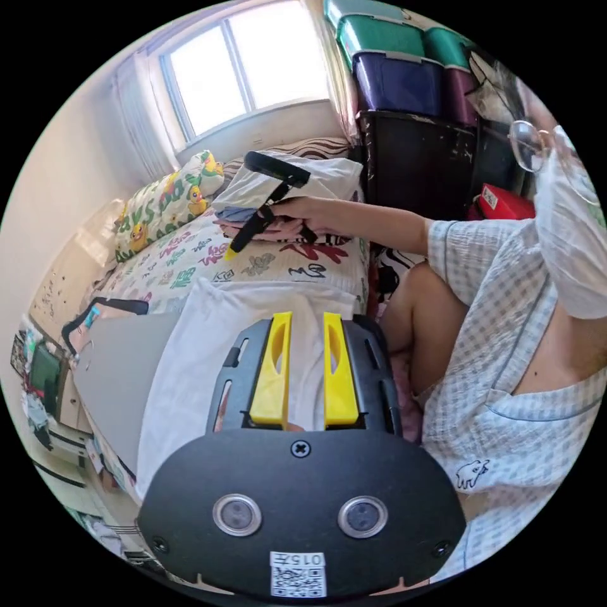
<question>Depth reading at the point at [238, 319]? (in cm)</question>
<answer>Approx. 41.2 centimeters.</answer>
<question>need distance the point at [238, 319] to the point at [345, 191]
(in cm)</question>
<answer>Approx. 53.3 centimeters.</answer>
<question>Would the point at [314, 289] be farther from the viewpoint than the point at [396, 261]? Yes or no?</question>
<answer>No.</answer>
